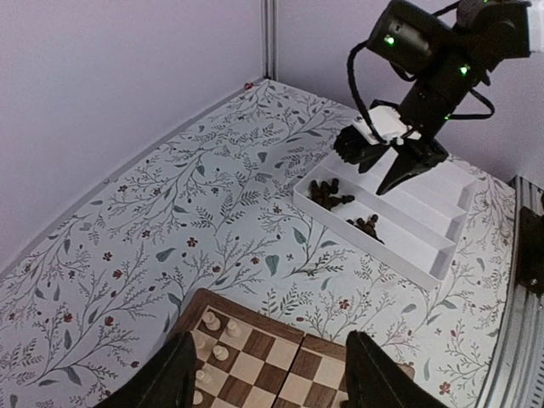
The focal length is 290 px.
What's the left-right separation from the fingertips to the white tray at x=422, y=212?
[A] left by 26.1 centimetres
[B] right by 26.1 centimetres
[B]
Looking down the gripper's axis, how far ahead of the tips is the white tray at x=422, y=212?
[A] 16.7 centimetres
[B] 33.9 centimetres
[B]
